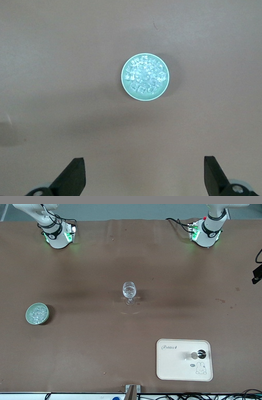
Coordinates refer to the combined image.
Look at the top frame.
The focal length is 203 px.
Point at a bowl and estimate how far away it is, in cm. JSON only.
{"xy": [124, 86], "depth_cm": 57.6}
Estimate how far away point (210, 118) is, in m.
0.65
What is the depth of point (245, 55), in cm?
61.5
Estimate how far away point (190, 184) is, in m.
0.68
